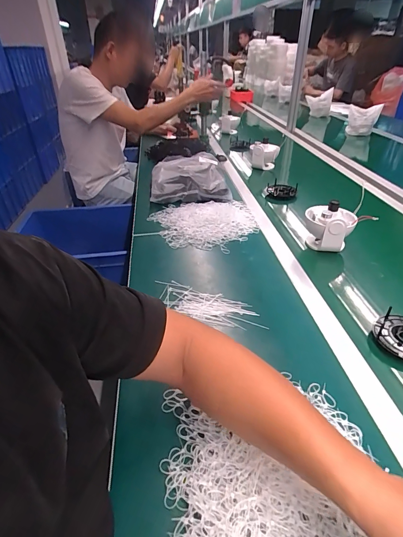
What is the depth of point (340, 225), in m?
0.735
